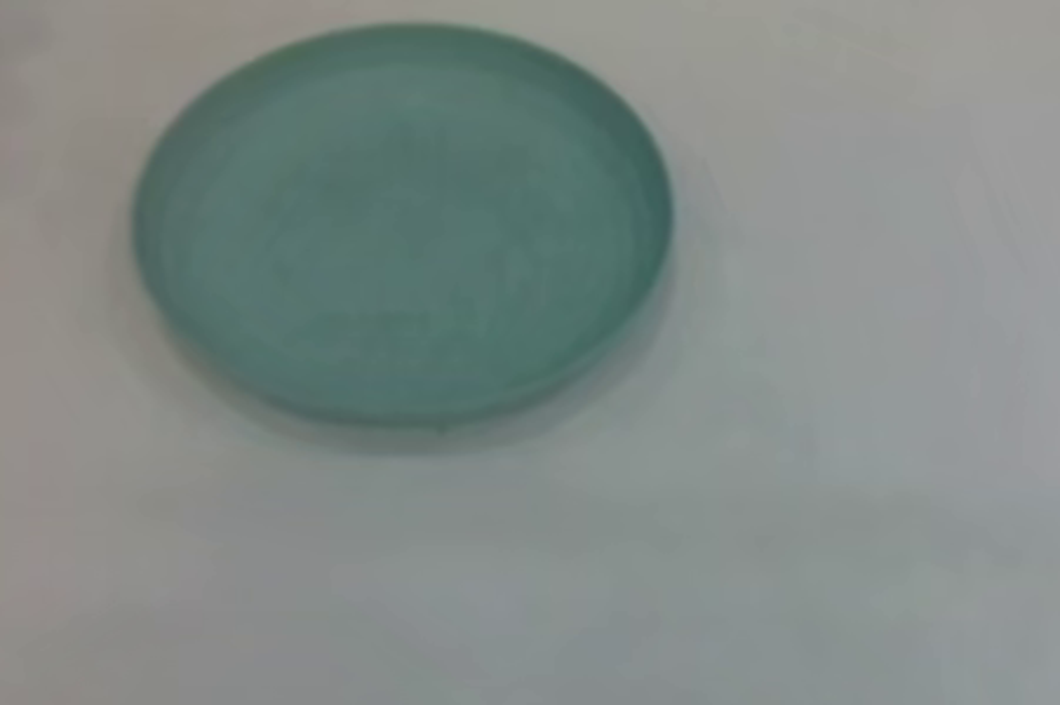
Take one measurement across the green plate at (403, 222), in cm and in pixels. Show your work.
Physical span ≈ 20.6 cm
Opposite edges: (135, 225), (671, 225)
Apparent span = 671 − 135 = 536 px
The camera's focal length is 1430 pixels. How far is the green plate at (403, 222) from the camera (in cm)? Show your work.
Distance from the camera = focal length × physical span / apparent span = 1430 × 20.6 / 536 = 55.0 cm
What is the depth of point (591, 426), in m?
0.53
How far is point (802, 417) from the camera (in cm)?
53.2
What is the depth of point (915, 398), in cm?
53.8
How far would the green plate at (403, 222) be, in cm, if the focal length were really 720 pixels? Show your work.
Distance from the camera = focal length × physical span / apparent span = 720 × 20.6 / 536 = 27.7 cm
